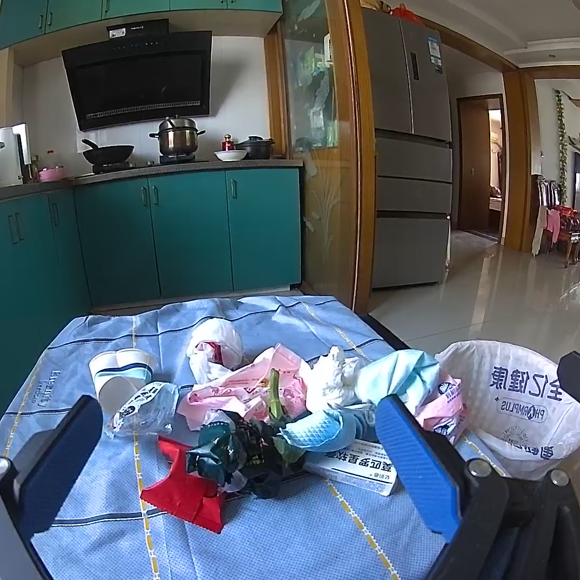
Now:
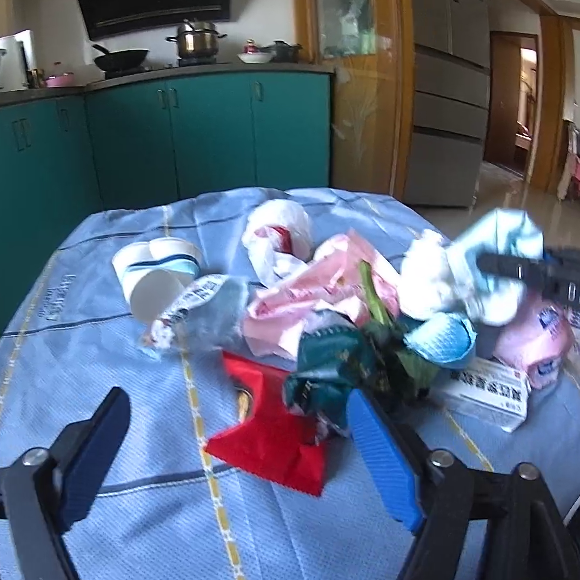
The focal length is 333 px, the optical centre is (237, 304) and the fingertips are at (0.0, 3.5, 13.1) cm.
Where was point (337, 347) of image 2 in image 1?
[215, 435]
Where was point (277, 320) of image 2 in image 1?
[204, 406]
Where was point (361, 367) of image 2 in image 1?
[228, 448]
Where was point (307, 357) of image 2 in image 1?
[201, 439]
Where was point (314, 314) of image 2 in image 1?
[212, 412]
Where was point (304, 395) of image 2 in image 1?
[195, 464]
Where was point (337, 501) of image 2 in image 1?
[229, 537]
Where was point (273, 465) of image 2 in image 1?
[185, 510]
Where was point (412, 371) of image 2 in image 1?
[282, 451]
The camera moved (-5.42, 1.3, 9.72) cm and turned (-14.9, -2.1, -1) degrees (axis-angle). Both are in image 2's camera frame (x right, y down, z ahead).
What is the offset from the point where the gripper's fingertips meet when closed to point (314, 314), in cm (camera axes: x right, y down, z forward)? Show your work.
Match in image 1: (212, 412)
Lens distortion: small
With the camera's turn undone = (212, 412) rotated by (14.9, 2.1, 1) degrees = (224, 321)
Shift in x = 224 − 314 = -90 px
Pixels from centre = 224 − 237 = -13 px
Depth = (focal length × move right − pixels from centre × move ahead) / shift = (333 × (-5.42) − (-13) × 9.72) / (-90) = (-1804.86 − (-126.36)) / (-90) = -1678.5 / (-90) = 18.6 cm
Right of the camera = (x − centre x) × depth / focal length = (314 − 237) × 18.6 / 333 = 4.3 cm
Down from the camera = (y − centre y) × depth / focal length = (314 − 304) × 18.6 / 333 = 0.6 cm
From the fingertips = (right, down, depth) − fingertips = (4.3, 0.6, 18.6) − (0.0, 3.5, 13.1) = (4.3, -2.9, 5.5) cm
If I closed now, would that point be between the fingertips? no
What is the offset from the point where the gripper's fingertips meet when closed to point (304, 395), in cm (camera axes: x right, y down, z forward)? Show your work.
Match in image 1: (195, 464)
Lens distortion: too large to triangulate
Depth ≈ 14.7 cm
Right of the camera ≈ 3.0 cm
Down from the camera ≈ 4.2 cm
From the fingertips = (right, down, depth) − fingertips = (3.0, 4.2, 14.7) − (0.0, 3.5, 13.1) = (3.0, 0.7, 1.6) cm
If I closed now, would that point be between the fingertips? maybe
